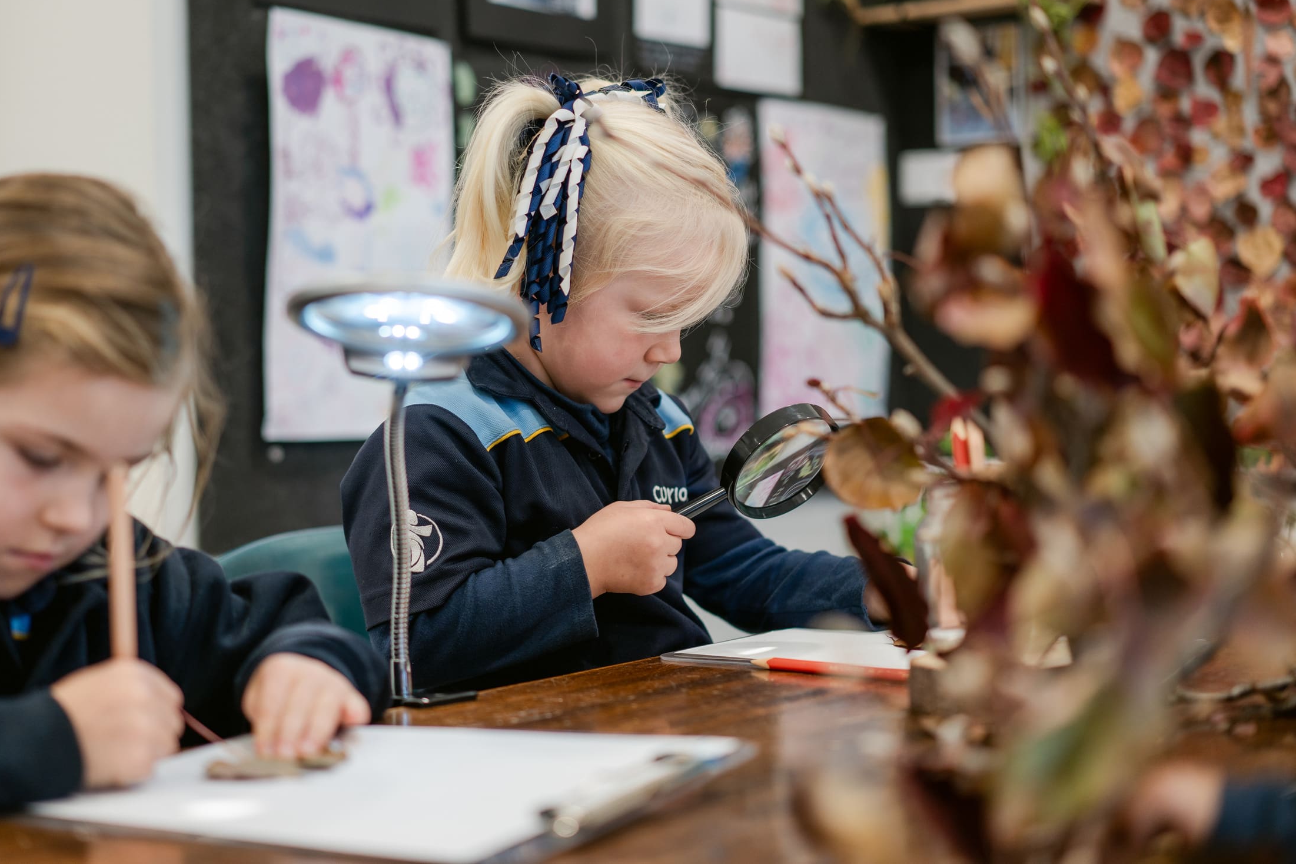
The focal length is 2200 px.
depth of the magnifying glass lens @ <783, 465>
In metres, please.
1.32
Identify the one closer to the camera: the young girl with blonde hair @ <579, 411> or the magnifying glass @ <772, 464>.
magnifying glass
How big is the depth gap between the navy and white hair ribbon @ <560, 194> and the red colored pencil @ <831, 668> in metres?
0.22
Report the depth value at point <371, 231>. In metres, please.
1.97
